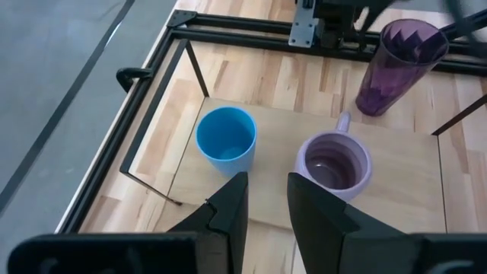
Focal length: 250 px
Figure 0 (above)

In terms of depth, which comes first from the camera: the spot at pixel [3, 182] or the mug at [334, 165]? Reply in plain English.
The mug at [334, 165], I think.
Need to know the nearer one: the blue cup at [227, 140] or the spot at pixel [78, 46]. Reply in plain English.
The blue cup at [227, 140] is in front.
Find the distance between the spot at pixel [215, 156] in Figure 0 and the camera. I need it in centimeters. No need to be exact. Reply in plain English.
39 centimeters from the camera.
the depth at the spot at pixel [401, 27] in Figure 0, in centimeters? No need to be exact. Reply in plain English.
Roughly 38 centimeters from the viewpoint.
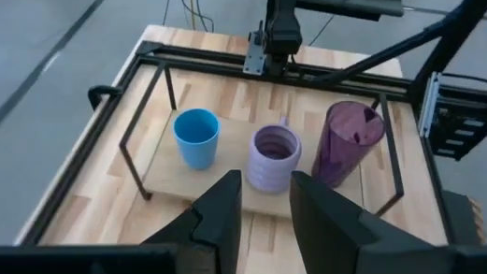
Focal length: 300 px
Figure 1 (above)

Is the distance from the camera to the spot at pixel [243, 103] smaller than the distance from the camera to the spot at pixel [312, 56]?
Yes.
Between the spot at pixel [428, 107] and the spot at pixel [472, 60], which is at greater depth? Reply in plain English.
I'd go with the spot at pixel [472, 60].
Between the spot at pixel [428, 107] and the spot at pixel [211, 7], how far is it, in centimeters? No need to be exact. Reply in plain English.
About 226 centimeters, straight-line.
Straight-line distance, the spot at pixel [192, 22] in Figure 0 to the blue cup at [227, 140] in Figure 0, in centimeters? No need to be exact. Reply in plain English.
38 centimeters
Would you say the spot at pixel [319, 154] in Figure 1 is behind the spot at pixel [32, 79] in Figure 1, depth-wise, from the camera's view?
No.
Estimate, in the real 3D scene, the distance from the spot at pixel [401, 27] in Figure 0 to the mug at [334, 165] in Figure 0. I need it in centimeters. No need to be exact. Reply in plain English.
They're about 24 centimeters apart.
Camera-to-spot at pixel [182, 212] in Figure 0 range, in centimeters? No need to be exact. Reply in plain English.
Maybe 42 centimeters.
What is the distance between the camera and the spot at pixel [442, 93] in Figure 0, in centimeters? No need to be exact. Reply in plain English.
The depth is 49 centimeters.
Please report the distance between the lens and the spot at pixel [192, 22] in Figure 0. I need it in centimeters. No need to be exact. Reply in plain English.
About 62 centimeters.
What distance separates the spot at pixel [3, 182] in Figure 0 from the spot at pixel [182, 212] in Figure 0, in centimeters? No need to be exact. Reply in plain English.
roughly 163 centimeters
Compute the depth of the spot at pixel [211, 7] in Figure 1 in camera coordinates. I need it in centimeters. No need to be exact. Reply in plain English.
The spot at pixel [211, 7] in Figure 1 sits about 259 centimeters away.
